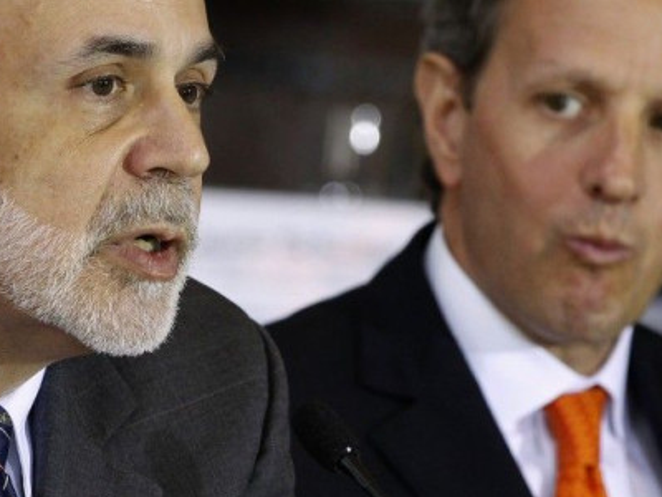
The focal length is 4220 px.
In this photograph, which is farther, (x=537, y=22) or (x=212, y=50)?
(x=537, y=22)

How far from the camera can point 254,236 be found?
22.8 ft

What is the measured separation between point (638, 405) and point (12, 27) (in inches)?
68.4

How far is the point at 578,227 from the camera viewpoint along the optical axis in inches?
194

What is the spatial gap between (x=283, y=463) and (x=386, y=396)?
2.10 ft

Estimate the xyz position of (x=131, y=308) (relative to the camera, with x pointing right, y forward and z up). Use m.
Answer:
(-0.18, 3.75, -0.05)

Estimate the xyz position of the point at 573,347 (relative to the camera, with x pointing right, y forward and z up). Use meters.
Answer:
(0.29, 5.09, -0.12)

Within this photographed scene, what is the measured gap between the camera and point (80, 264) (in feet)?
12.2

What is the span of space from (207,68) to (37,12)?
272 millimetres

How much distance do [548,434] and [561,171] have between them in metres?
0.32

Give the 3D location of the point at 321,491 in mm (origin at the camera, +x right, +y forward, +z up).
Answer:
(-10, 4686, -269)

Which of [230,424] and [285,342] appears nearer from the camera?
[230,424]

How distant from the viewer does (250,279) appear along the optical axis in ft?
22.5

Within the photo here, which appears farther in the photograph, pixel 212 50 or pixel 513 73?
pixel 513 73

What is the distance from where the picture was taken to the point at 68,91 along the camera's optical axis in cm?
372

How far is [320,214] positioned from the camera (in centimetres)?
706

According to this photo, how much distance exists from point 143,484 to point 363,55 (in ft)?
26.9

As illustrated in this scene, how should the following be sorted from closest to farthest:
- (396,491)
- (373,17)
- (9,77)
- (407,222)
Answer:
(9,77), (396,491), (407,222), (373,17)

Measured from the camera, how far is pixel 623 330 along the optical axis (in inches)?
203

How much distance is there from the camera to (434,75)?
5.37 meters

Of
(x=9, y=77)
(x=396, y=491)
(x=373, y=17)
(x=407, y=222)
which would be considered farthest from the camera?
(x=373, y=17)

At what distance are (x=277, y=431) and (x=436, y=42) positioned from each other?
1.25 metres

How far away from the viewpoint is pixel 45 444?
3935 millimetres
